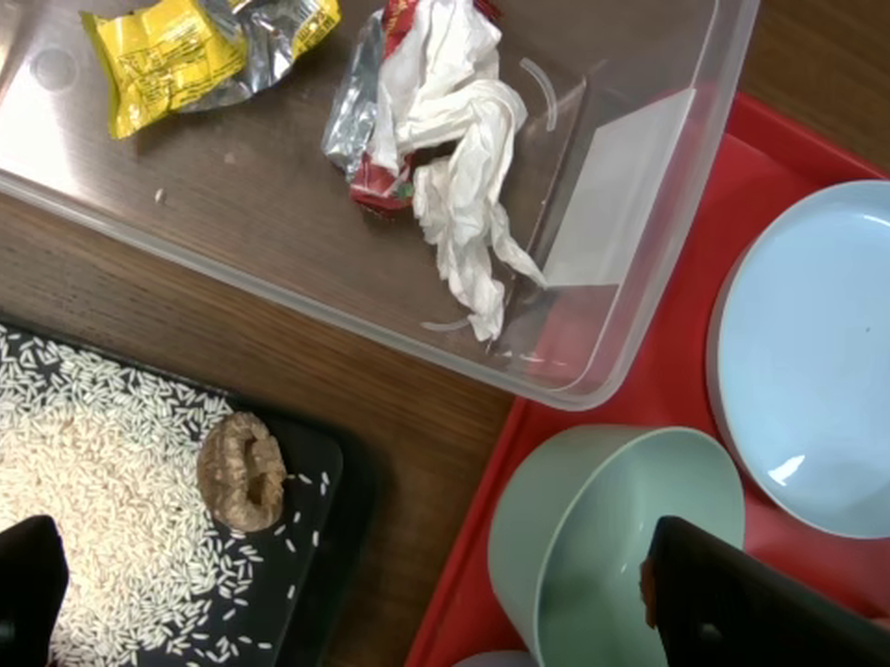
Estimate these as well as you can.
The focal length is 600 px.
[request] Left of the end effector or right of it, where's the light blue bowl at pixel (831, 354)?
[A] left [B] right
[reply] B
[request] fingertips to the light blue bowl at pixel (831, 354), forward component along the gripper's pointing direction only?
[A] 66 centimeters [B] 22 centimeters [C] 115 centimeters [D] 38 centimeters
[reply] B
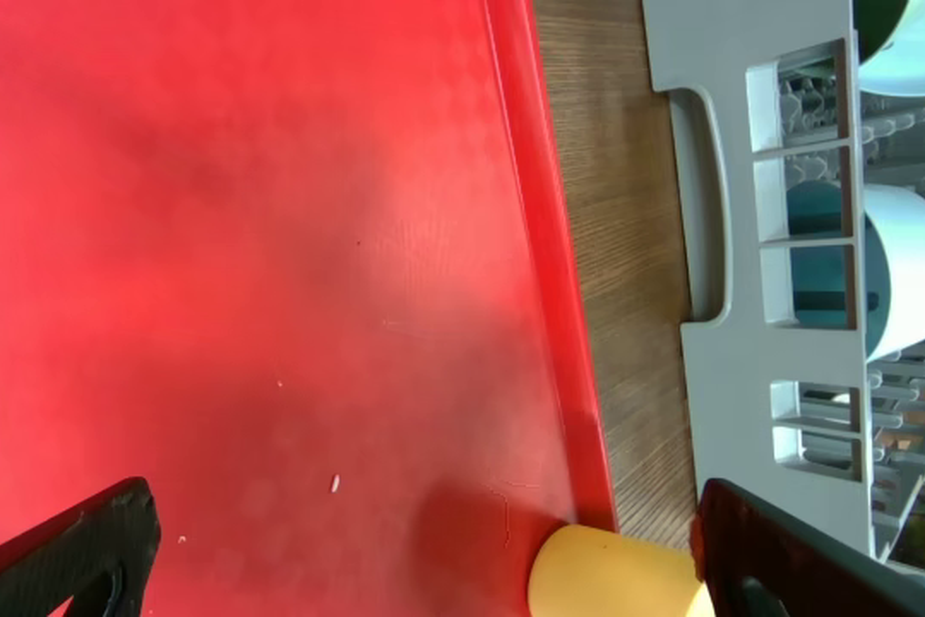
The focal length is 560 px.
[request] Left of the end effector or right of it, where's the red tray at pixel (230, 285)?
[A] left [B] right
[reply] A
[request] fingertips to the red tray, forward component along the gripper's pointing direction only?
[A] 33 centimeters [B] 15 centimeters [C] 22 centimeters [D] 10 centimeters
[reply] D
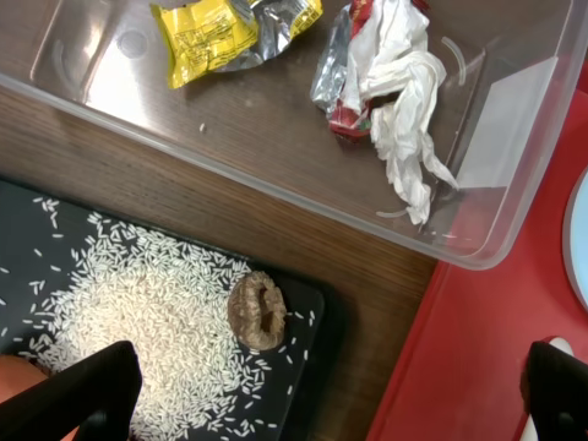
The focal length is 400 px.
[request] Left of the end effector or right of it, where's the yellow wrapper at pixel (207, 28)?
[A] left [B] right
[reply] A
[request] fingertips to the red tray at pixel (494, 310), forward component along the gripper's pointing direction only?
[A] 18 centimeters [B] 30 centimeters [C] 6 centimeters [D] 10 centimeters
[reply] A
